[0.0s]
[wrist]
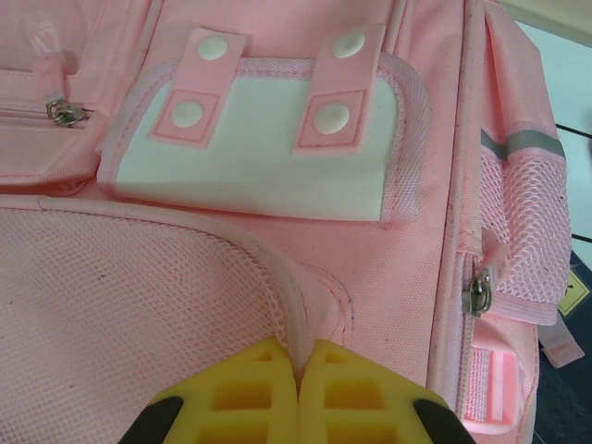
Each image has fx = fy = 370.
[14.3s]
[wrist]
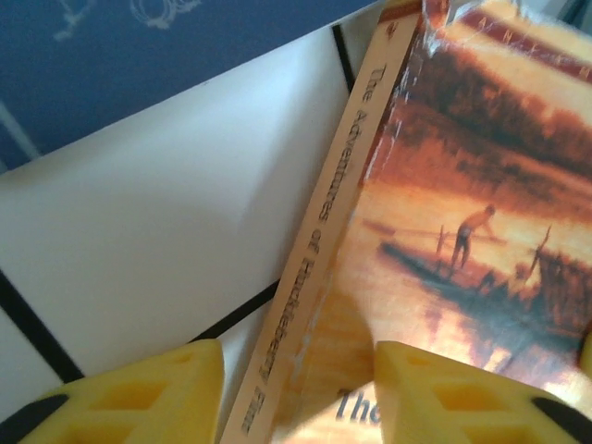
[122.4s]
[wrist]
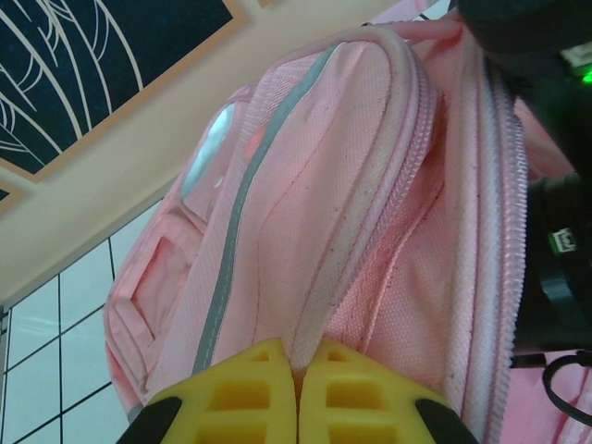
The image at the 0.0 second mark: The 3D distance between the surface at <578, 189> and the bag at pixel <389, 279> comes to 30 cm.
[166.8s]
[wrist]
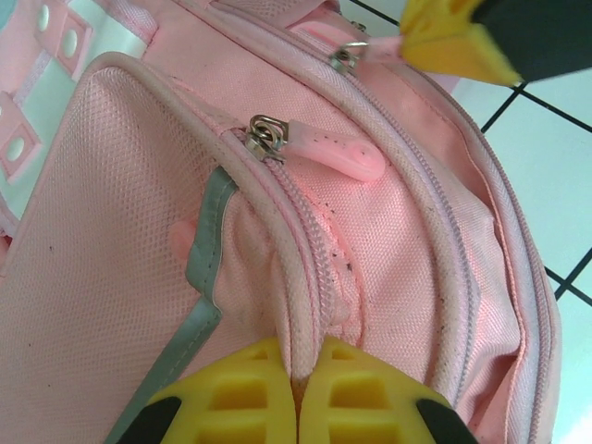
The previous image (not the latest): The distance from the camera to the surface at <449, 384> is 7 cm.
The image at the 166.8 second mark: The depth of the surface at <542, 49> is 10 cm.
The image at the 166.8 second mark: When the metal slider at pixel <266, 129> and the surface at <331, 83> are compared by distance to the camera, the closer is the metal slider at pixel <266, 129>.
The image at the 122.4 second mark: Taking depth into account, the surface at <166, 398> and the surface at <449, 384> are 6 cm apart.
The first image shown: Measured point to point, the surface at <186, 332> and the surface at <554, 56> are 42 cm apart.
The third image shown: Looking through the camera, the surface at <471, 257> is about 8 cm away.
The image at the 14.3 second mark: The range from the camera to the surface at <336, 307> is 9 cm.
